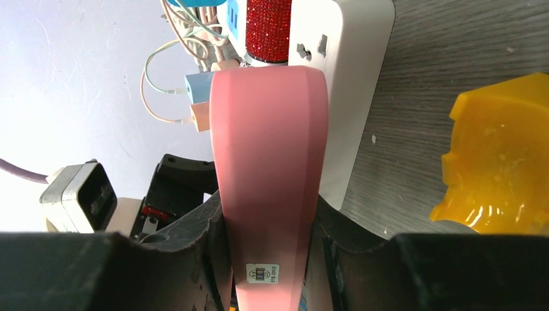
<question>depth from camera for pixel (367, 97)
No need to be exact.</question>
<answer>0.16 m</answer>
<question>Am I right that pixel (235, 197) is closer to the camera than pixel (195, 91), or not? (yes/no)</question>
<answer>yes</answer>
<question>Judge whether pixel (204, 80) lies more than 0.46 m away from the camera. (yes/no)</question>
<answer>no</answer>
<question>How far back from the lens is pixel (74, 86)? No need to be exact.</question>
<answer>0.64 m</answer>
<question>I'd like the distance from the camera to pixel (468, 116). No need to be exact.</question>
<answer>0.08 m</answer>
<question>If you measured straight from pixel (204, 80) to pixel (468, 116) with a ruler, what would you get? No need to be exact.</question>
<answer>0.33 m</answer>
<question>Find the distance between pixel (195, 91) and pixel (235, 197). No need to be exact.</question>
<answer>0.29 m</answer>
<question>From where this photo was taken, how far away is pixel (272, 289)? No need to be exact.</question>
<answer>0.12 m</answer>
